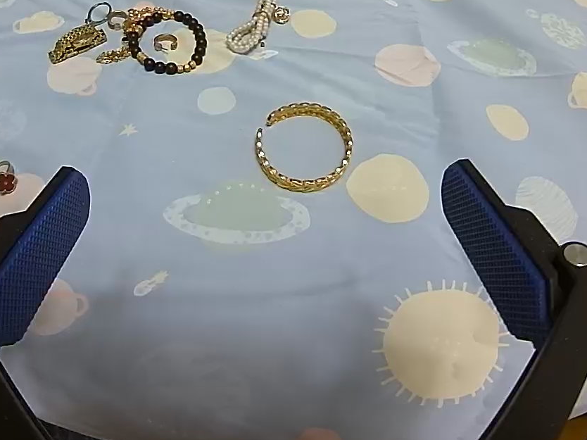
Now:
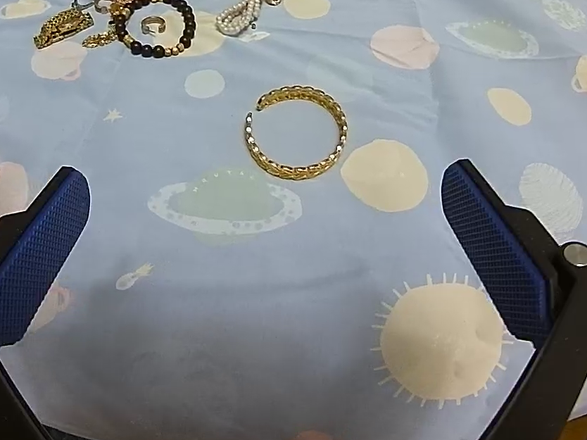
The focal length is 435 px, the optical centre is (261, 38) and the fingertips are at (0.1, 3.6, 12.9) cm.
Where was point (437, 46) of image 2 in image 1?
[438, 64]
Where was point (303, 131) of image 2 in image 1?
[310, 145]
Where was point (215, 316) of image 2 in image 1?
[225, 320]
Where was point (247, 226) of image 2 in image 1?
[257, 236]
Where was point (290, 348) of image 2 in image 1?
[297, 350]
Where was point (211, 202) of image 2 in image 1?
[224, 213]
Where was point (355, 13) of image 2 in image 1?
[359, 32]
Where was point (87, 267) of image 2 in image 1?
[102, 273]
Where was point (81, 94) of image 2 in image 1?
[97, 109]
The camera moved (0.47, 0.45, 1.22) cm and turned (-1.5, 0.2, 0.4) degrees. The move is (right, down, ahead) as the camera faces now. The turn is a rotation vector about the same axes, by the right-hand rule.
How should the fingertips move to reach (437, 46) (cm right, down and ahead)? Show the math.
Match in image 1: (438, 64)
Lens distortion: small
Corrected for the turn = (438, 64) rotated by (1.5, -0.2, -0.4) degrees = (436, 51)
Shift in y = 51 - 46 = 5 px, too small to triangulate
Estimated depth ~ 29.0 cm
Right of the camera ~ 12.4 cm
Down from the camera ~ 0.5 cm
From the fingertips = (right, down, depth) - fingertips = (12.4, 0.5, 29.0) - (0.1, 3.6, 12.9) = (12.3, -3.1, 16.1) cm
Between the fingers? no
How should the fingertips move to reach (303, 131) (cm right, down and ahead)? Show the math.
Match in image 1: (310, 145)
Lens distortion: small
Corrected for the turn = (310, 145) rotated by (1.5, -0.2, -0.4) degrees = (309, 133)
Shift in x = 309 - 303 = 6 px, too small to triangulate
Estimated depth ~ 23.9 cm
Right of the camera = (x - centre x) * depth / focal length = (303 - 261) * 23.9 / 435 = 2.3 cm
Down from the camera = (y - centre y) * depth / focal length = (131 - 38) * 23.9 / 435 = 5.1 cm
From the fingertips = (right, down, depth) - fingertips = (2.3, 5.1, 23.9) - (0.1, 3.6, 12.9) = (2.2, 1.5, 11.0) cm
Between the fingers? no
